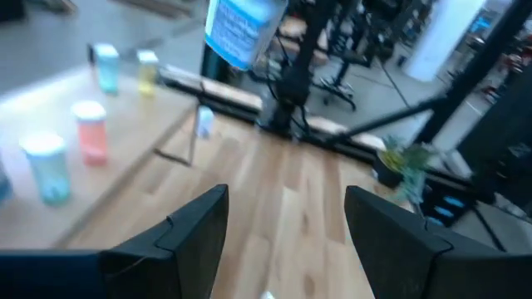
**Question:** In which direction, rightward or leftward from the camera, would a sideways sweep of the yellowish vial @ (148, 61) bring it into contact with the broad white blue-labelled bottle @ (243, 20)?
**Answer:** rightward

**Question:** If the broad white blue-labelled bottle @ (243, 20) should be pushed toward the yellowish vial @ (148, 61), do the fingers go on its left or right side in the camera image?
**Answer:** right

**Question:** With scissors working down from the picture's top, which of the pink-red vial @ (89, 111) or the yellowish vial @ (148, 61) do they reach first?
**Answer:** the yellowish vial

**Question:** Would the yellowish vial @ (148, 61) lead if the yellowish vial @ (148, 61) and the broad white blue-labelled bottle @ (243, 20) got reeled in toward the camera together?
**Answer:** no

